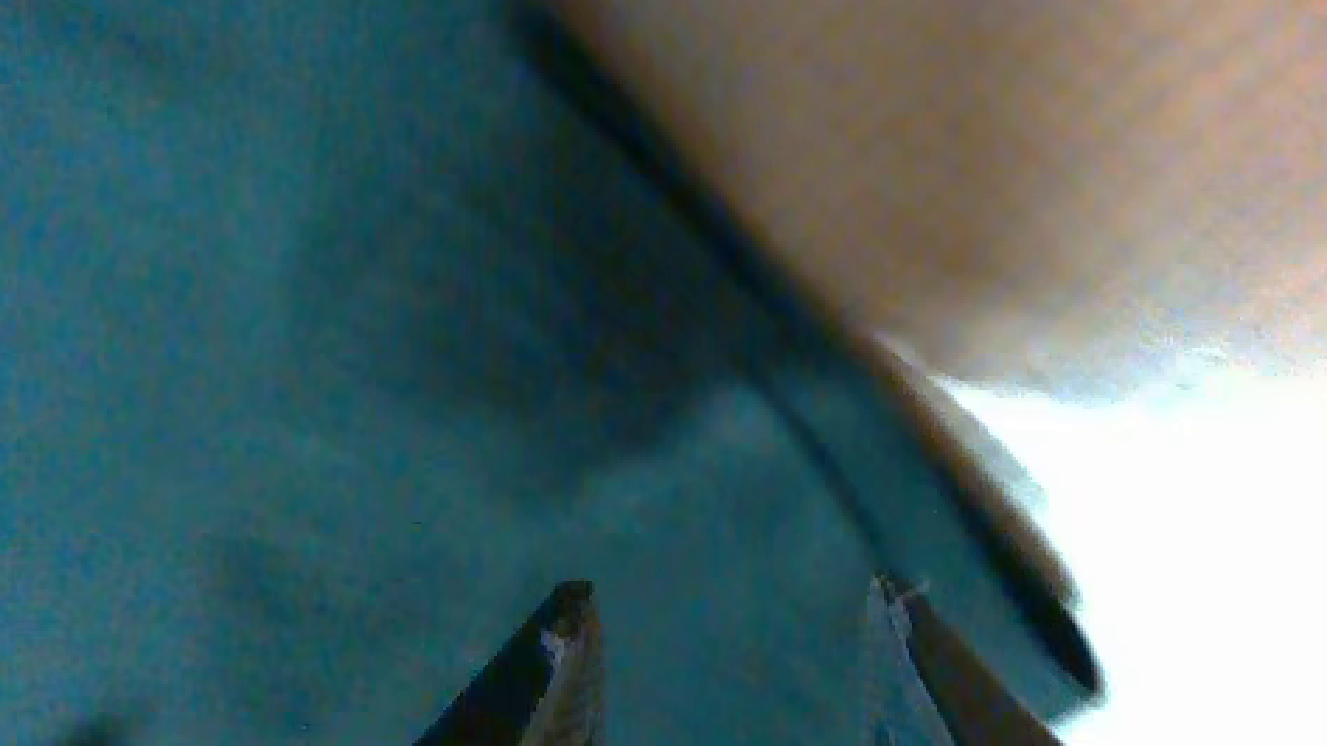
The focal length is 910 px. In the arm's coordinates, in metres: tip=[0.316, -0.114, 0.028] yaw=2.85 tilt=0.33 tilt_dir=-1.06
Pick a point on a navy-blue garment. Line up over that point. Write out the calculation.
Navy-blue garment: pixel (321, 365)
Going straight down, the gripper lands at: (802, 480)
Offset right in the image ≈ -0.088 m
Offset up in the image ≈ 0.011 m
Image right, in the arm's axes = (cos(yaw), sin(yaw)) = (cos(2.85), sin(2.85)) = (-0.958, 0.287)
Image up, in the arm's axes = (-sin(yaw), cos(yaw)) = (-0.287, -0.958)
Move = offset right · image right + offset up · image up = -0.088 · (-0.958, 0.287) + 0.011 · (-0.287, -0.958) = (0.081, -0.036) m
Target = tip + move = (0.316, -0.114) + (0.081, -0.036) = (0.397, -0.150) m
Distance to move = √(0.081² + (-0.036)²) = 0.089 m
Already lined up (within 0.02 m)? 0.089 ≥ 0.02, so no
